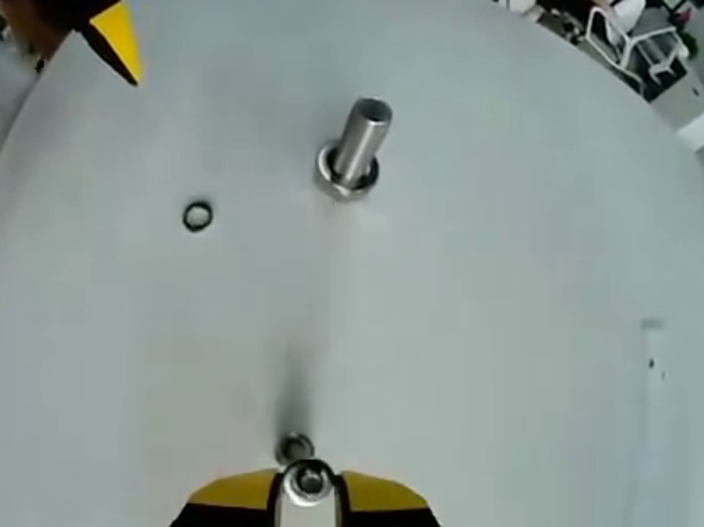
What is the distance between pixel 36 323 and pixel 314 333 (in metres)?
0.16

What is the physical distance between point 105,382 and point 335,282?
135 mm

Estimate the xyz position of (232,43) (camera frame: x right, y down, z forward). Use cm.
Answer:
(-8.5, -18.2, 23.8)

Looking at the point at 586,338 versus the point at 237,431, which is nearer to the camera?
the point at 237,431

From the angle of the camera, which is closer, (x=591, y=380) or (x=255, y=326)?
(x=255, y=326)

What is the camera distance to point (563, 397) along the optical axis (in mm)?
213

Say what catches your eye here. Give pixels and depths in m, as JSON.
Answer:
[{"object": "small washer", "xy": [309, 483], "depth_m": 0.106}]

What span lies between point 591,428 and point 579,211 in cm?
18.0

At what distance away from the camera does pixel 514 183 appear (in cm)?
25.7

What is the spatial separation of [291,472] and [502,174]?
248mm

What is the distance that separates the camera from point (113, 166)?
0.18 m

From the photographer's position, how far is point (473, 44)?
319 millimetres

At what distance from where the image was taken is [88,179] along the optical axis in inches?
6.96

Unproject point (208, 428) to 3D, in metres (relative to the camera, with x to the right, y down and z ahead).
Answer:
(-0.069, 0.080, 0.153)

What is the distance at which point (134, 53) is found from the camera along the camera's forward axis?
0.13m

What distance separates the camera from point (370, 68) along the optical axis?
25.9cm

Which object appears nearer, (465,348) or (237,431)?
(237,431)

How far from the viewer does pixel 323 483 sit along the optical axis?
0.348 feet
